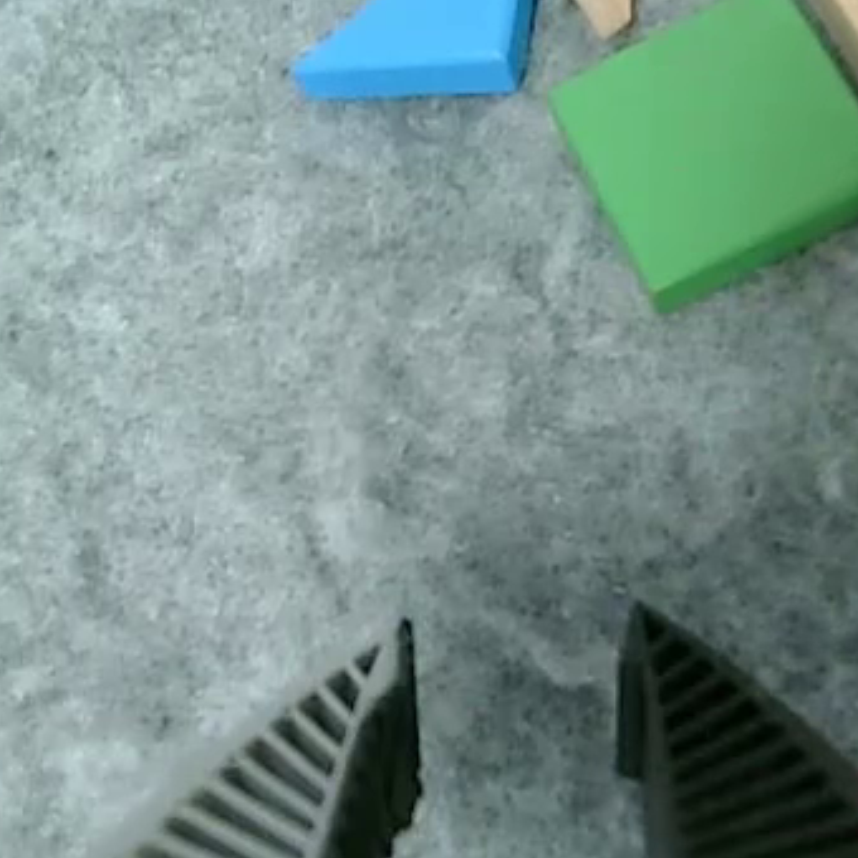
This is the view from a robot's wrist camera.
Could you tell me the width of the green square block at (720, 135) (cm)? around 3.3cm
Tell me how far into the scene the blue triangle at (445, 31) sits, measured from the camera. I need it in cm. around 16.1cm
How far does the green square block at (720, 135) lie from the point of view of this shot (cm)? around 14.6cm
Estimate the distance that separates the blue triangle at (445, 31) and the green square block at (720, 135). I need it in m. around 0.043m
